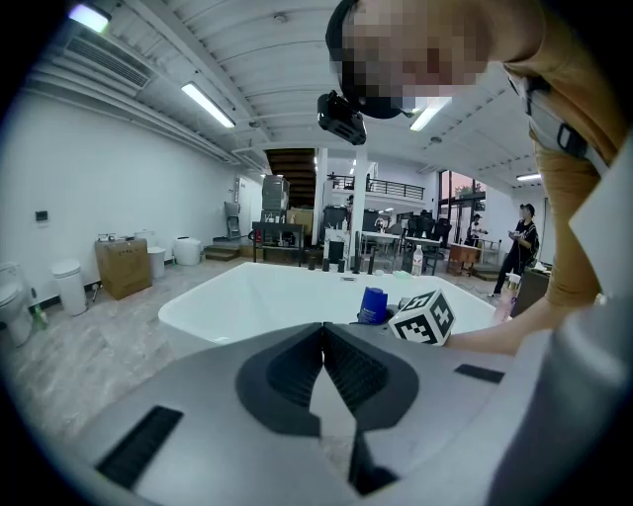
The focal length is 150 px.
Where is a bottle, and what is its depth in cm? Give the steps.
Location: (372, 304)
Edge pixels: (361, 305), (387, 307)
Span in the image = √((387 − 361)² + (307 − 305)²) = 26 px
Real span ≈ 5.4 cm
Distance = focal length × real span / span in the image = 150 × 5.4 / 26 = 31.2 cm
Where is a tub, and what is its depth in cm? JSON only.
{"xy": [266, 295], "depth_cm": 97.2}
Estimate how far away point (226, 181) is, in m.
3.613
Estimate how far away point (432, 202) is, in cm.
564.5
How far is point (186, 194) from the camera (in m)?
2.408
